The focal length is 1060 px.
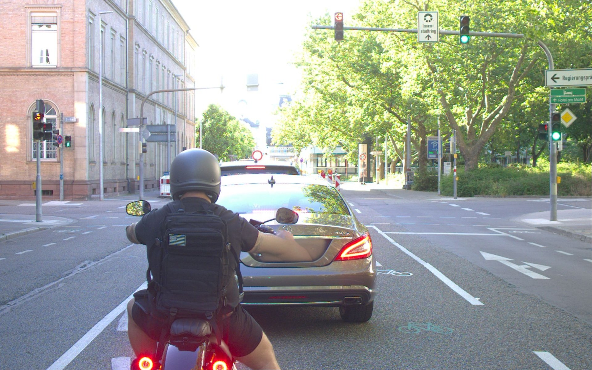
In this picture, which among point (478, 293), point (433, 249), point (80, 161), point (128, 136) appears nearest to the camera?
point (478, 293)

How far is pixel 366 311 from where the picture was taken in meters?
9.99

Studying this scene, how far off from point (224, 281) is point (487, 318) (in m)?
6.36

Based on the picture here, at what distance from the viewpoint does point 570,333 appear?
32.3 ft

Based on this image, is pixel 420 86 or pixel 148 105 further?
pixel 148 105

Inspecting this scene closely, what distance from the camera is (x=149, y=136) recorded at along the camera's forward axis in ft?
209

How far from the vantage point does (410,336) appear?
31.5 ft

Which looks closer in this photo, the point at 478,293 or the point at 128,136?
the point at 478,293

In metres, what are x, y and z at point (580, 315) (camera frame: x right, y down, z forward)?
(3.01, 1.41, 11.13)

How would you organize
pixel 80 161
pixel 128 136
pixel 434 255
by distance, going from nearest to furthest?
pixel 434 255
pixel 80 161
pixel 128 136

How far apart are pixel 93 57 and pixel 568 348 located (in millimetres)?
41460

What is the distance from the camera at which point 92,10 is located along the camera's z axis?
48.3 metres

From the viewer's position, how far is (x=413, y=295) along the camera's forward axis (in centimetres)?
1261

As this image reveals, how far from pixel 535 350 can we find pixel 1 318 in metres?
5.50

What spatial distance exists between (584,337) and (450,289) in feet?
12.2

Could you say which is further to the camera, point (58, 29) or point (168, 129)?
point (168, 129)

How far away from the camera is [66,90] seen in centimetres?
4834

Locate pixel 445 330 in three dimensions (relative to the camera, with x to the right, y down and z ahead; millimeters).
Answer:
(1426, 1396, 9937)

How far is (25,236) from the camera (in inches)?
964

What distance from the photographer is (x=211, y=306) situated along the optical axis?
16.1ft

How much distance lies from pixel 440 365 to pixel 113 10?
139 feet

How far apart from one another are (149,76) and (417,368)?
56949 millimetres

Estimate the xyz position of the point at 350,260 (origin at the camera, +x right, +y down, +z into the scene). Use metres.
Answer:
(0.50, 0.70, 9.35)
